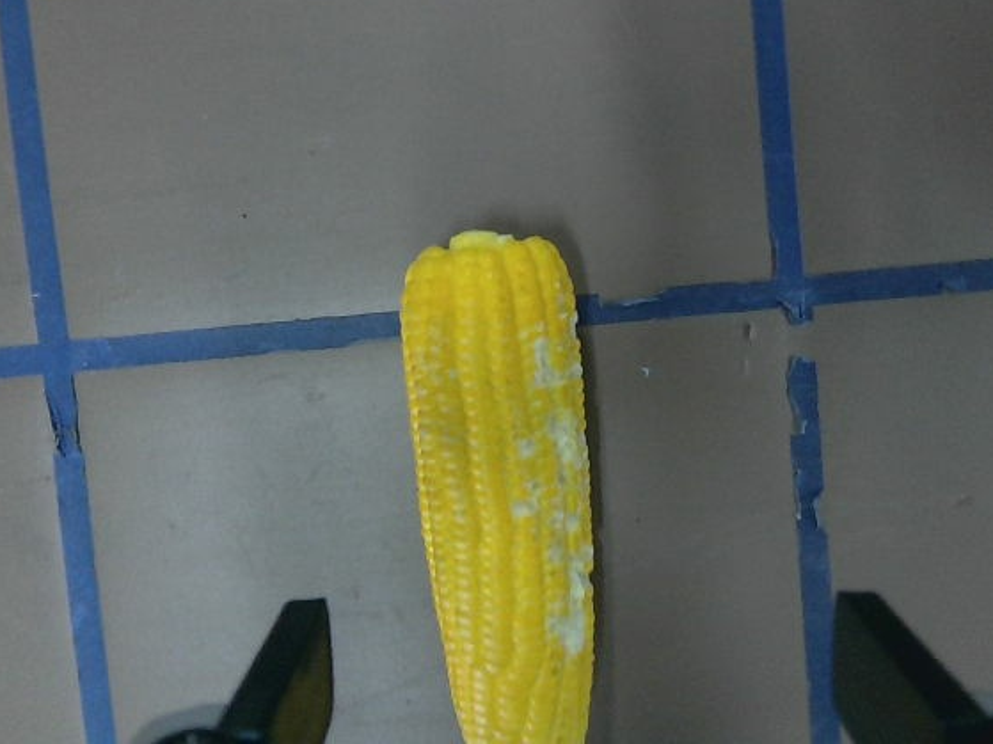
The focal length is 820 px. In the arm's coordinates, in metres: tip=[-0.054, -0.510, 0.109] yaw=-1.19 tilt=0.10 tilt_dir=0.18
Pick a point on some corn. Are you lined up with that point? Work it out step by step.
Corn: at (489, 316)
Going straight down, the gripper lands at: (553, 527)
Offset right in the image ≈ -0.017 m
Offset up in the image ≈ 0.058 m
Image right, in the arm's axes = (cos(yaw), sin(yaw)) = (cos(-1.19), sin(-1.19)) = (0.372, -0.928)
Image up, in the arm's axes = (-sin(yaw), cos(yaw)) = (0.928, 0.372)
Move = offset right × image right + offset up × image up = -0.017 × (0.372, -0.928) + 0.058 × (0.928, 0.372) = (0.048, 0.037) m
Goal = tip + move = (-0.054, -0.510) + (0.048, 0.037) = (-0.006, -0.473) m
Length of the move = √(0.048² + 0.037²) = 0.061 m
Lined up (within 0.02 m)? 0.061 ≥ 0.02, so no
